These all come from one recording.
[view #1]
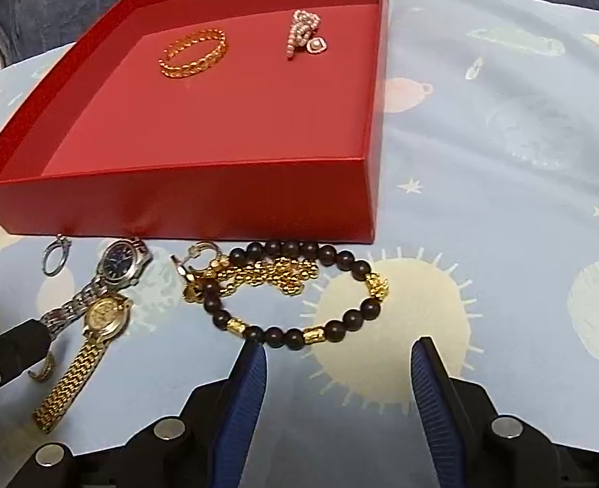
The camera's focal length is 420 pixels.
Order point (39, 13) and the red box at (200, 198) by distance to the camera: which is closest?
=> red box at (200, 198)
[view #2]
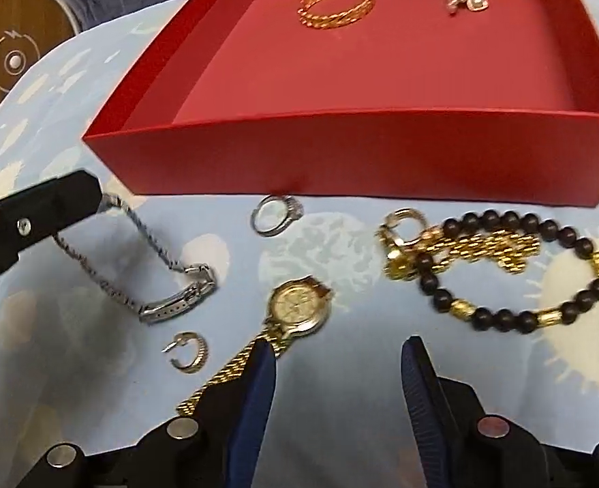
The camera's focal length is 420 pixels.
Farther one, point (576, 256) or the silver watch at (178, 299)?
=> silver watch at (178, 299)
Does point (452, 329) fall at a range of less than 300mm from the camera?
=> yes
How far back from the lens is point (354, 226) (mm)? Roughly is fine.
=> 172
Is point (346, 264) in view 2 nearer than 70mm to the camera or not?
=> no
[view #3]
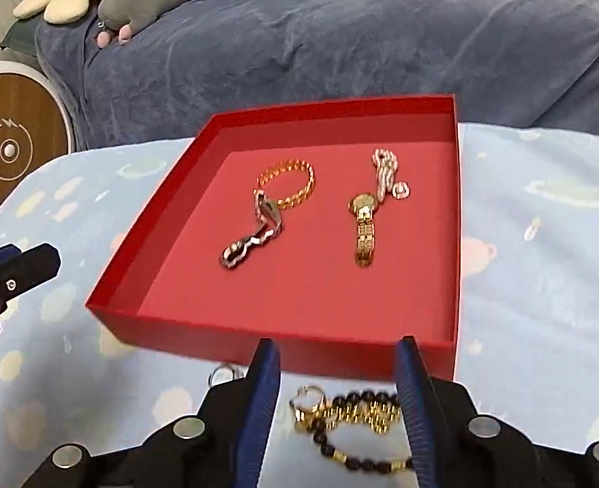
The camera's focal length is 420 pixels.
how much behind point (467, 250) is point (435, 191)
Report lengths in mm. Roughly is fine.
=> 50
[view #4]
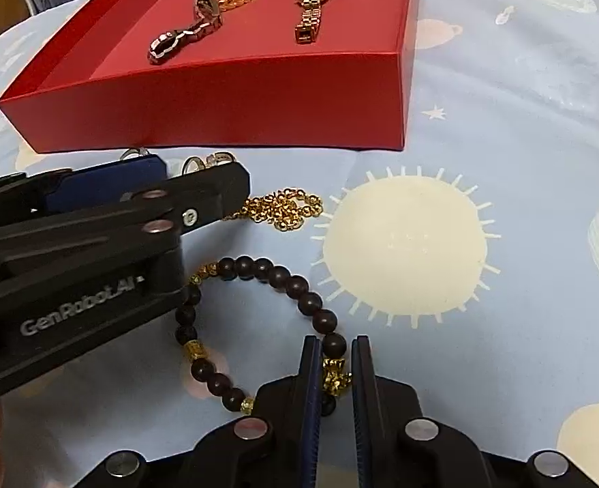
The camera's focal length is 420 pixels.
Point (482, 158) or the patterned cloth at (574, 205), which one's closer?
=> patterned cloth at (574, 205)
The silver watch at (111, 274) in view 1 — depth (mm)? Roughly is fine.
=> 192
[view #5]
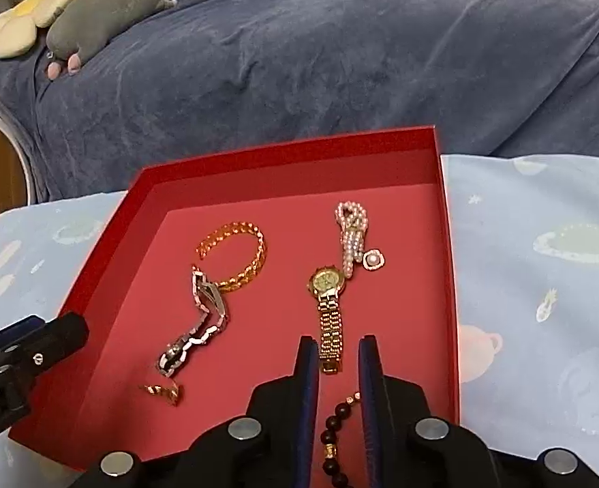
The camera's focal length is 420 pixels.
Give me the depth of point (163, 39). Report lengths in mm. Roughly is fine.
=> 838
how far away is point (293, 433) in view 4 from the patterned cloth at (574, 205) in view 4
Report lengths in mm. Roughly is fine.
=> 137
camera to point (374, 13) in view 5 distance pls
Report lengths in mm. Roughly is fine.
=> 648
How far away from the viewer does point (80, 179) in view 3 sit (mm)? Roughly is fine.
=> 517
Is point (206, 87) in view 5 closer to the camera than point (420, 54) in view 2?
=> no
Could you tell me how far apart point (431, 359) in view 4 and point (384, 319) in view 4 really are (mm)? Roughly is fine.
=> 21
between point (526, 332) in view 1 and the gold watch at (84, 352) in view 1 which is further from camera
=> gold watch at (84, 352) in view 1
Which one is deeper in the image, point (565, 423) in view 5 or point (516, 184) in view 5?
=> point (516, 184) in view 5
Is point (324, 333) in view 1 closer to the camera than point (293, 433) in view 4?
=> no
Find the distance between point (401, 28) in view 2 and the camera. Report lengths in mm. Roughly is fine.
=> 236
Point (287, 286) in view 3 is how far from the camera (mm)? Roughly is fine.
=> 297
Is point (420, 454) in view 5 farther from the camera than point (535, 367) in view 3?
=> no
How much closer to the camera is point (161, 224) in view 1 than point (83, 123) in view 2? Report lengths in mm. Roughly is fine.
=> 116
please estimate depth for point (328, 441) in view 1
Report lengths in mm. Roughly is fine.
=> 135
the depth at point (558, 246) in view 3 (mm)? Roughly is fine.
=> 250
